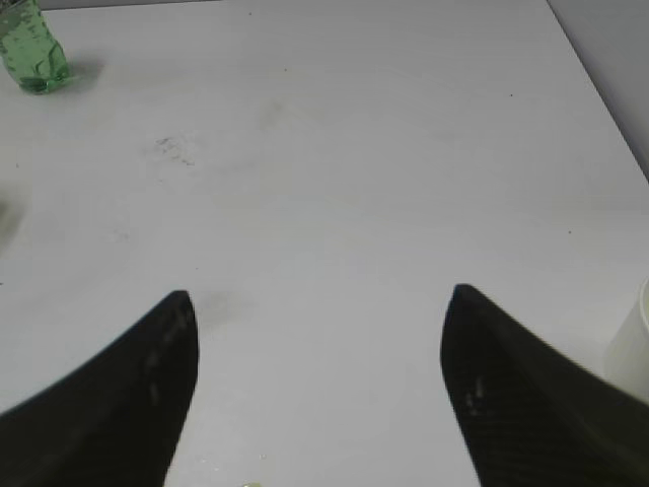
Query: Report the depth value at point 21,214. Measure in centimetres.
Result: 43.6 cm
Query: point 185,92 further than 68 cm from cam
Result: no
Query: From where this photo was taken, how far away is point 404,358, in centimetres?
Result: 34.6 cm
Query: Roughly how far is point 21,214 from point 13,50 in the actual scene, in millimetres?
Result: 185 mm
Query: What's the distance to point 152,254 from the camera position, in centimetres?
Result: 40.6 cm
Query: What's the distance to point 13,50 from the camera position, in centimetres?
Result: 50.2 cm
